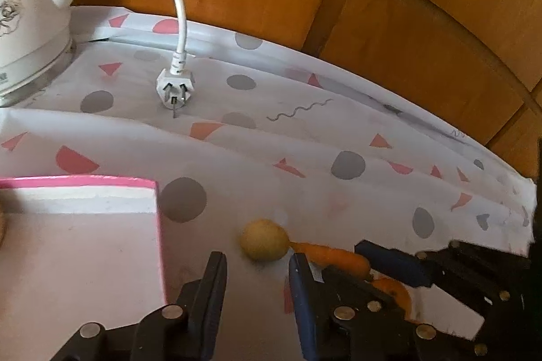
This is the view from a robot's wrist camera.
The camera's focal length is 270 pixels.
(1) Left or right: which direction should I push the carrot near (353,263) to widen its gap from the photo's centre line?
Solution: right
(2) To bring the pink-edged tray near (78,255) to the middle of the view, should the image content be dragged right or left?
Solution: right
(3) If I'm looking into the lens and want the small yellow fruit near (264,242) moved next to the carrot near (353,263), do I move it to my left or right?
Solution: left
